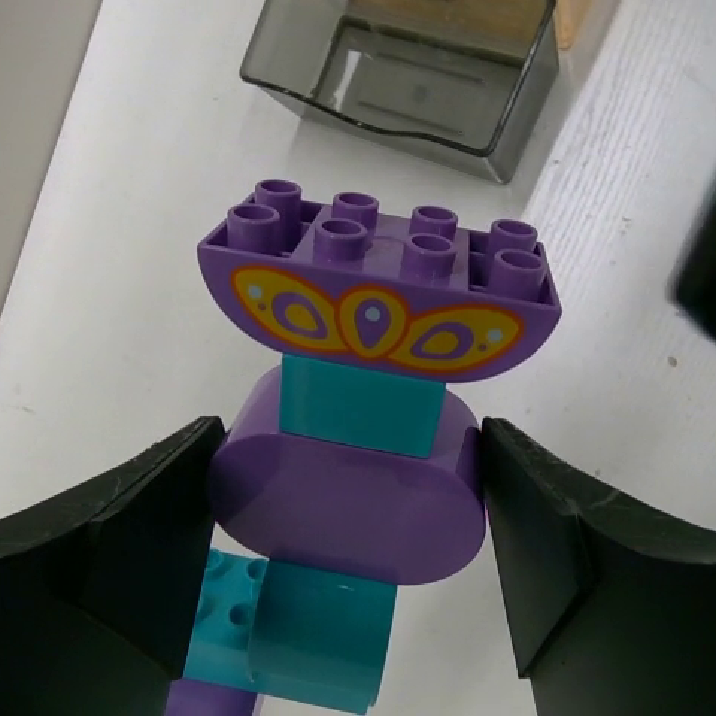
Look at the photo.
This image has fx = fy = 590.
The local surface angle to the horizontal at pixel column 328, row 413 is 35°.
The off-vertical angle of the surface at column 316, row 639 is 63°.
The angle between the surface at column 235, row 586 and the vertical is 48°.
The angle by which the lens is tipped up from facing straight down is 24°.
